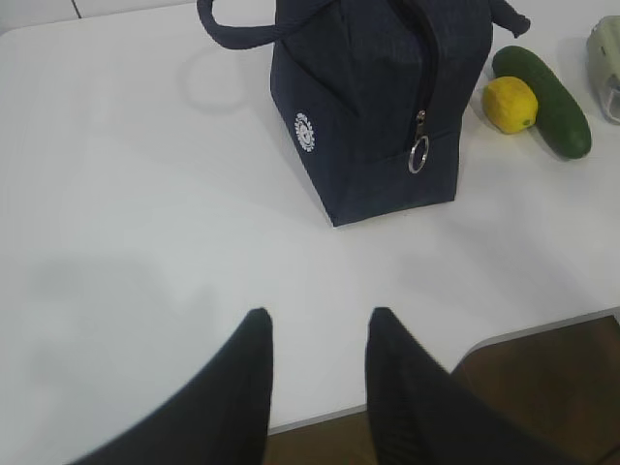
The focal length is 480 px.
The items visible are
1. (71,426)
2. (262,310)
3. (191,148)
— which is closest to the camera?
(262,310)

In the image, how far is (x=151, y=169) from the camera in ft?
1.521

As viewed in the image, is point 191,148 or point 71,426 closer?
point 71,426

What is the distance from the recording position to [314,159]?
16.16 inches

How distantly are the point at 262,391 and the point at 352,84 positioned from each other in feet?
0.853

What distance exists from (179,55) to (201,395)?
0.555 metres

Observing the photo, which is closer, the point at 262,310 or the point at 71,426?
the point at 262,310

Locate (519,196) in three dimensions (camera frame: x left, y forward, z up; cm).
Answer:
(-19.5, 44.6, 1.9)

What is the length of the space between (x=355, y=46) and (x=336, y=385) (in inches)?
9.17

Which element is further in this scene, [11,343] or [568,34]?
[568,34]

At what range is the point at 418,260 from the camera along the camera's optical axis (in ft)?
1.326

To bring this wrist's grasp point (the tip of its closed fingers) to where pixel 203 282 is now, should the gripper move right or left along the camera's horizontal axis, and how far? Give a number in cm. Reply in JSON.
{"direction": "left", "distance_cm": 9.0}

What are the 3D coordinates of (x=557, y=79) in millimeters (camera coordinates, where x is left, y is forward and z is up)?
(-254, 493, 140)

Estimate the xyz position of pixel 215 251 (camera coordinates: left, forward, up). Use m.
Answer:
(0.081, 0.409, -0.030)

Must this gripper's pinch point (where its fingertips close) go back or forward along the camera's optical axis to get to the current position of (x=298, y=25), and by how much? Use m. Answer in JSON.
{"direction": "forward", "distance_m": 0.202}

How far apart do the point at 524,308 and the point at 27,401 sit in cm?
37.3

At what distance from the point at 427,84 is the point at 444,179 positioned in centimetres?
11.0

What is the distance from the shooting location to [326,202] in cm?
41.9

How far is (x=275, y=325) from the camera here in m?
0.369

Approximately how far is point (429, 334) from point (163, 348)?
0.660 ft

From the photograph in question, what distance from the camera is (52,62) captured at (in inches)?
22.03

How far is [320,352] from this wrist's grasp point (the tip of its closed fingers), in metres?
0.246

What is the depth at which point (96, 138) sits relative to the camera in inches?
19.20

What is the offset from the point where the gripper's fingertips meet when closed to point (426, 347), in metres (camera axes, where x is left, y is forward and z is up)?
(-0.085, 0.239, -0.063)

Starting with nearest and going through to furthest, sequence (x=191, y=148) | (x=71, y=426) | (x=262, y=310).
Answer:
(x=262, y=310), (x=71, y=426), (x=191, y=148)

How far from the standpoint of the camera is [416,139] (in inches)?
13.96

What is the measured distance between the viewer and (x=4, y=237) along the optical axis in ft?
1.362
